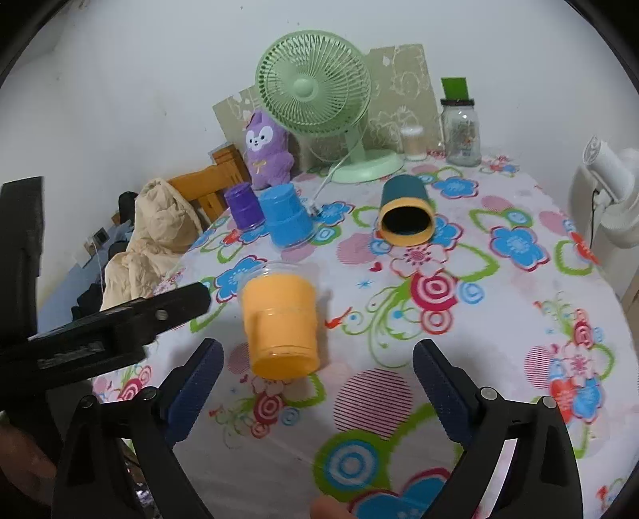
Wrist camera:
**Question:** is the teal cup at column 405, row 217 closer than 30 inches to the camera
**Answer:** yep

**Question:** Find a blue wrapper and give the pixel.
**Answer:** I can't find the blue wrapper in this picture.

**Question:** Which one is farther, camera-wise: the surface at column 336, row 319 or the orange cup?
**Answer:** the surface at column 336, row 319

